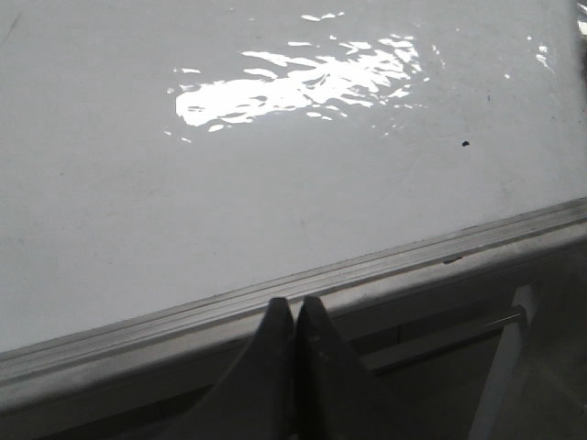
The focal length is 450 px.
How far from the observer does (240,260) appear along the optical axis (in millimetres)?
191

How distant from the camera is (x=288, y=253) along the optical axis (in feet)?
0.640

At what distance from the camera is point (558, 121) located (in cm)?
22.8

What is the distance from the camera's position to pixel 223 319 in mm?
183

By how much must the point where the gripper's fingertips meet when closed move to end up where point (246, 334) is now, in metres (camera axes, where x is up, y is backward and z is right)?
(-0.020, -0.064, -0.018)

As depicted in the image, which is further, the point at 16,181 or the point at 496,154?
the point at 496,154

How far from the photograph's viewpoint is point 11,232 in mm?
181

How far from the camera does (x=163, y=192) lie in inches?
7.58

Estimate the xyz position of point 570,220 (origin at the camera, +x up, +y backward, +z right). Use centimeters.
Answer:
(-0.9, -21.5, 13.0)

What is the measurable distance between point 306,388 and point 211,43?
0.553 feet

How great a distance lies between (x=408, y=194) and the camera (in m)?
0.209

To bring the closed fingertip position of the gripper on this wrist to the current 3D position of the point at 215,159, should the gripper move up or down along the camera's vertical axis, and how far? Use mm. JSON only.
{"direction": "up", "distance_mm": 51}

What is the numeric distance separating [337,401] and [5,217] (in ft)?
0.545

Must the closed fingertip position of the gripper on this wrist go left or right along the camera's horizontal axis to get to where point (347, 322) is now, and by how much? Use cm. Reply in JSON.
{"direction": "right", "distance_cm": 2.3}

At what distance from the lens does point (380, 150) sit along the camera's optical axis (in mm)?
211

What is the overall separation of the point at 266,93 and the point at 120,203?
3.15 inches

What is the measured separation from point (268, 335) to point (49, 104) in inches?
6.14

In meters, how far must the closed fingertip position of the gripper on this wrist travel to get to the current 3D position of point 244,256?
0.079

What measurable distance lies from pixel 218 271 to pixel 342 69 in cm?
11.1

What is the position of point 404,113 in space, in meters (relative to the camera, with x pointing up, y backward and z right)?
(0.042, -0.217, 0.053)

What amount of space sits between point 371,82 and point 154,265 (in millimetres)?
130

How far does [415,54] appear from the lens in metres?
0.224

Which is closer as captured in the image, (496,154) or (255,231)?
(255,231)

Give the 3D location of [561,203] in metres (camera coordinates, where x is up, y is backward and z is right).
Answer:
(-0.001, -0.218, 0.128)
